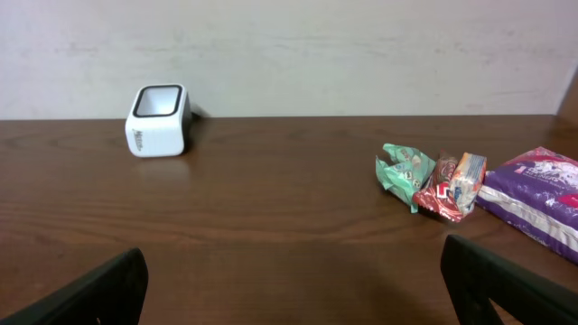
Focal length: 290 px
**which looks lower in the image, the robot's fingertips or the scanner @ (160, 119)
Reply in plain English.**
In the image, the robot's fingertips appear lower than the scanner @ (160, 119).

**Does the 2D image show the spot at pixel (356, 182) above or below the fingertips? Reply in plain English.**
In the 2D image, the spot at pixel (356, 182) is above the fingertips.

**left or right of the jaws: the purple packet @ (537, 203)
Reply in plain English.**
To line up with the purple packet @ (537, 203), the gripper must shift right.

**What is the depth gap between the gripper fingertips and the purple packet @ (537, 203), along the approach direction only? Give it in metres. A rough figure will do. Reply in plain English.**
The remaining forward travel before the fingers are even with the purple packet @ (537, 203) is 0.18m.

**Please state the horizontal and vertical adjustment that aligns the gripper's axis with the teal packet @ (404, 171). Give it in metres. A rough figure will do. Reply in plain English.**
The alignment correction needed for the teal packet @ (404, 171) in the gripper frame is 0.14m to the right and 0.09m down.

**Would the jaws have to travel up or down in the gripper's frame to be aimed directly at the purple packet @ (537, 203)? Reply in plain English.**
To aim directly at the purple packet @ (537, 203), the end effector must shift, in its own frame, down.

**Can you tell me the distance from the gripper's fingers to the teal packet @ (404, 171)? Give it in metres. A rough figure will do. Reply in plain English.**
Measured from the fingertips, the teal packet @ (404, 171) is 0.30m away.

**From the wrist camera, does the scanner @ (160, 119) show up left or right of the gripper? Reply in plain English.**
For alignment with the scanner @ (160, 119), the direction of travel is left.

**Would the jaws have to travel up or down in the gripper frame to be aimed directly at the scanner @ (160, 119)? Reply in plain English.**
In the gripper frame, pointing straight at the scanner @ (160, 119) requires the gripper to move down.

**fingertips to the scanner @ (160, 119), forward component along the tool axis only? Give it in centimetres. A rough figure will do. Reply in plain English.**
To be level with the scanner @ (160, 119), the gripper must still advance 36cm.

